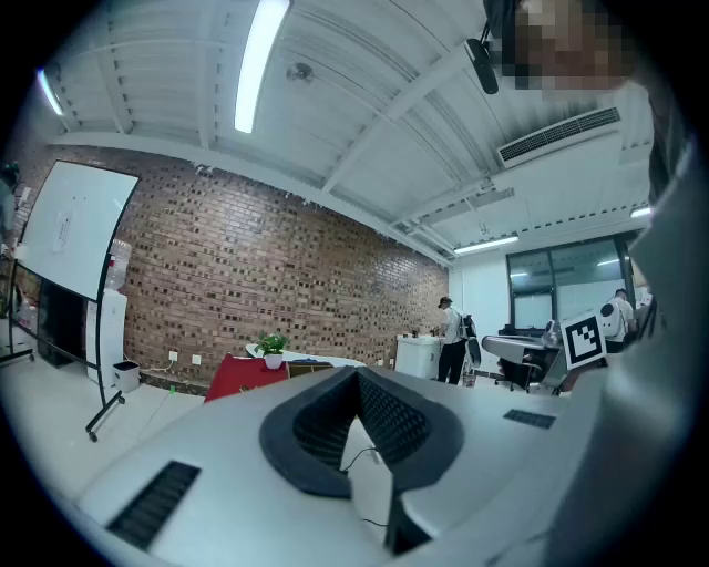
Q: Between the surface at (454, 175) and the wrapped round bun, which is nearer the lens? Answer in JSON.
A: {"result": null}
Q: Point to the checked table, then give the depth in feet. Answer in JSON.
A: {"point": null, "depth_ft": null}
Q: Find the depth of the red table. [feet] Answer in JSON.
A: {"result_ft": 2.1}
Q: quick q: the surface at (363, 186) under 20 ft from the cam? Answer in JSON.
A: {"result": true}
